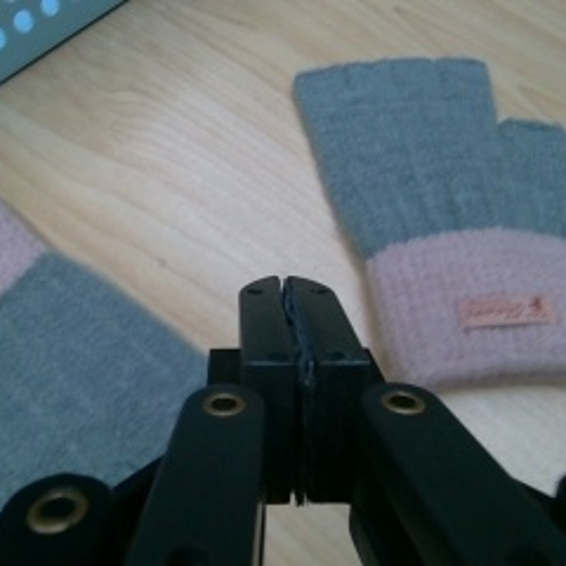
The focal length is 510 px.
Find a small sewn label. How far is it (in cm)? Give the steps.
Location: (496, 312)
Edges: (458, 314), (552, 309)
Apparent size = √((552 − 458)² + (314 − 309)²) = 94 px
Actual size ≈ 3.4 cm
Depth = focal length × actual size / apparent size = 510 × 3.4 / 94 = 18.4 cm
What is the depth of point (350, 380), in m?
0.074
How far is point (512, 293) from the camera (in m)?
0.178
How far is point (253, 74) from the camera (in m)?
0.244
